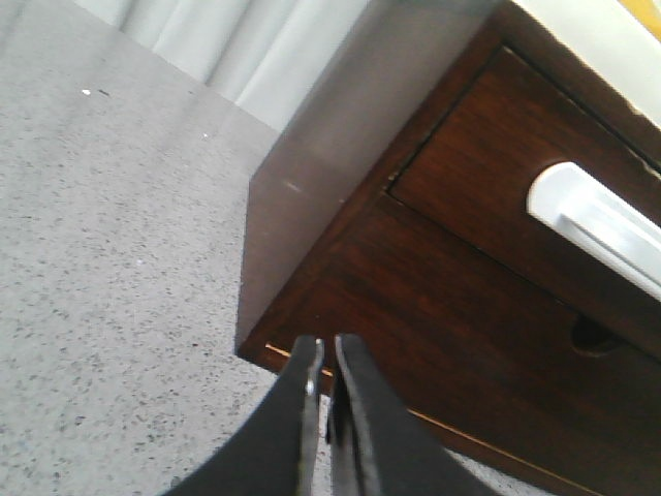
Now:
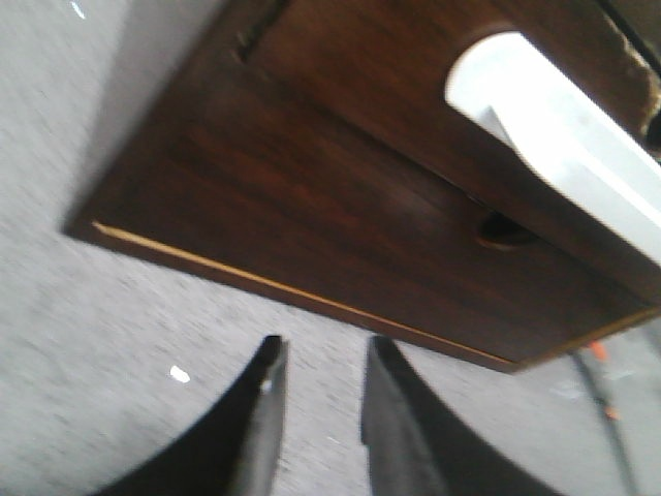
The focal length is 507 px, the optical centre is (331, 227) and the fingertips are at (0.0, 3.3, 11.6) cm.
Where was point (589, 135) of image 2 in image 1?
[638, 230]
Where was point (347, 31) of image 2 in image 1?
[457, 168]
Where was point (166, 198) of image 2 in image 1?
[322, 312]
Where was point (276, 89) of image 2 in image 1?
[409, 213]
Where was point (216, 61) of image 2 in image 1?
[372, 194]
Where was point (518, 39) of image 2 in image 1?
[572, 166]
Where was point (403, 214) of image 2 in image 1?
[505, 321]
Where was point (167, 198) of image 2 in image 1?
[322, 312]
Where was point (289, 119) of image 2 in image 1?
[417, 237]
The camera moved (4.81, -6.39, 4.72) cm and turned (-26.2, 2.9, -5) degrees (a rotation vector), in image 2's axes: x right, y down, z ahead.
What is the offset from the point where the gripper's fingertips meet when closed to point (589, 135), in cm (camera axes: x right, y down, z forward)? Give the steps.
Match in image 1: (638, 230)
Lens distortion: small
Without the rotation = (638, 230) rotated by (26.2, -2.9, 5) degrees = (640, 15)
Shift in y = 15 - 135 = -120 px
Pixels from centre = 15 - 227 = -212 px
Depth = (focal length * move down - pixels from centre * move ahead) / shift = (507 * (-6.39) - (-212) * 4.72) / (-120) = (-3239.73 - (-1000.64)) / (-120) = -2239.09 / (-120) = 18.7 cm
Right of the camera = (x - centre x) * depth / focal length = (589 - 331) * 18.7 / 507 = 9.5 cm
Down from the camera = (y - centre y) * depth / focal length = (135 - 227) * 18.7 / 507 = -3.4 cm
From the fingertips = (right, down, depth) - fingertips = (9.5, -3.4, 18.7) - (0.0, 3.3, 11.6) = (9.5, -6.7, 7.1) cm
Would closing now pinch that exact spot? no
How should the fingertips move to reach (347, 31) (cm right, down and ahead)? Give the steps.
Match in image 1: (457, 168)
Lens distortion: small
Without the rotation = (457, 168) rotated by (26.2, -2.9, 5) degrees = (466, -84)
Shift in x = 466 - 347 = 119 px
Pixels from centre = 466 - 331 = 135 px
Depth = (focal length * move right - pixels from centre * move ahead) / shift = (507 * 4.81 - 135 * 4.72) / 119 = (2438.67 - 637.2) / 119 = 1801.47 / 119 = 15.1 cm
Right of the camera = (x - centre x) * depth / focal length = (347 - 331) * 15.1 / 507 = 0.5 cm
Down from the camera = (y - centre y) * depth / focal length = (31 - 227) * 15.1 / 507 = -5.8 cm
From the fingertips = (right, down, depth) - fingertips = (0.5, -5.8, 15.1) - (0.0, 3.3, 11.6) = (0.5, -9.1, 3.5) cm
Would closing now pinch that exact spot? no
